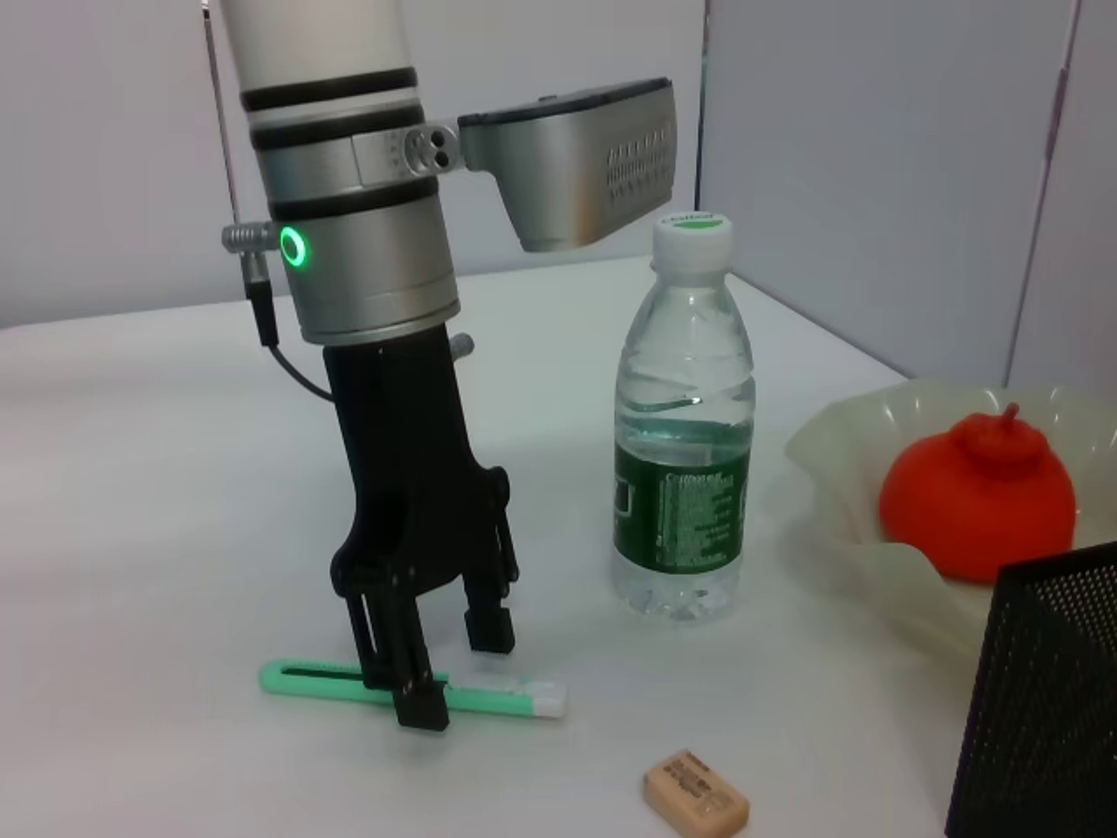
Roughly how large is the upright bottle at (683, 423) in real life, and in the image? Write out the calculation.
True size ≈ 17.8 cm
Endpoints: (680, 620), (688, 214)
Apparent size = √((688 − 680)² + (620 − 214)²) = 406 px
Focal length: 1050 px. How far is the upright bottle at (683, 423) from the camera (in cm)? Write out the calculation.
Distance from the camera = focal length × true size ÷ apparent size = 1050 × 17.8 ÷ 406 = 46.0 cm
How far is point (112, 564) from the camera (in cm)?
51.6
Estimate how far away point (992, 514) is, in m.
0.48
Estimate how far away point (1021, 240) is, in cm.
61.0
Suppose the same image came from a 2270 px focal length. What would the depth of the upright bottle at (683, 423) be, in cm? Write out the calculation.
Distance from the camera = focal length × true size ÷ apparent size = 2270 × 17.8 ÷ 406 = 99.5 cm
